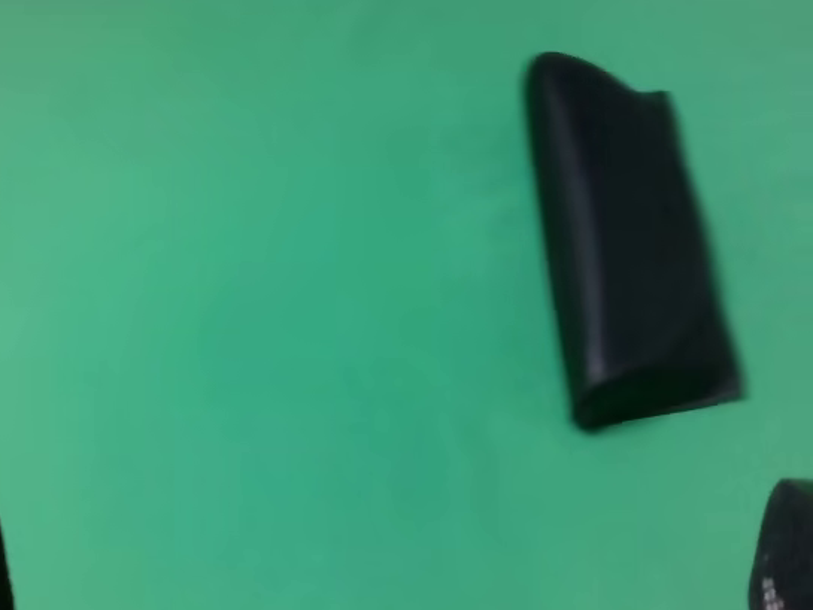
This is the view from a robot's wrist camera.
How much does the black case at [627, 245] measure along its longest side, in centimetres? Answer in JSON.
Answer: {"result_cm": 15}
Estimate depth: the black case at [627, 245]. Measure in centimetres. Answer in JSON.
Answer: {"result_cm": 35}
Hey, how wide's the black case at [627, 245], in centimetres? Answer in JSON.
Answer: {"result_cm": 6}
